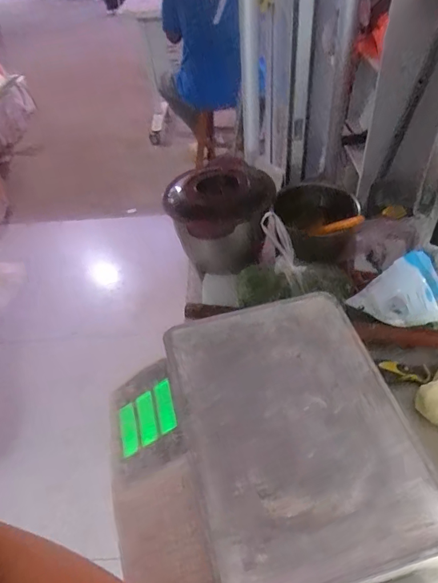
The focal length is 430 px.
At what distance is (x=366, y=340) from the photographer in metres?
0.679

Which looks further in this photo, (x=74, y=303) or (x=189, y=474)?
(x=74, y=303)

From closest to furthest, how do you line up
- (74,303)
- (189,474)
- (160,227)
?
(189,474) → (74,303) → (160,227)

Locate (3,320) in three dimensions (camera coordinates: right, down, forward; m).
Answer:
(-0.797, 0.112, 1.629)

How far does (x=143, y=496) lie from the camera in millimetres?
491

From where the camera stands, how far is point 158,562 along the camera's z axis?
0.439 metres

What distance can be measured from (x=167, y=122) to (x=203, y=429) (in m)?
2.546

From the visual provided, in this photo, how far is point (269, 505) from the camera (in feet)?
1.396

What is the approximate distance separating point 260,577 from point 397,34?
1.199 m

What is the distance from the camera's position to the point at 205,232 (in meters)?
0.711

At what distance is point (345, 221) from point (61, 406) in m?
1.195

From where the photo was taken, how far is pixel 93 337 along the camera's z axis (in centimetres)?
163.9

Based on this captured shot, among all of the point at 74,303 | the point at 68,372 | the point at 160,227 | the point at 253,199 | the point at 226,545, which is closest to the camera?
the point at 226,545

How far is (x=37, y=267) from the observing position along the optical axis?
1799mm

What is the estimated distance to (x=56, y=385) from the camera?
153.1 centimetres

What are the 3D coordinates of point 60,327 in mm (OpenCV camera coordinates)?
(-606, 140, 1677)

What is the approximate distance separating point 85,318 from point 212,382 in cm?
129.7

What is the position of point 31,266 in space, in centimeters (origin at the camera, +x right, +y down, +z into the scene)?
(-76.3, -9.9, 180.5)

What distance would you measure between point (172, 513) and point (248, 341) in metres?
0.229

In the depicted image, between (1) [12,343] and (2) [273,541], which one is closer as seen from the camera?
(2) [273,541]

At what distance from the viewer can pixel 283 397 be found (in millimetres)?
502

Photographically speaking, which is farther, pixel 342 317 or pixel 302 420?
pixel 342 317

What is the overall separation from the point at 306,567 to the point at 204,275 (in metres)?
0.526
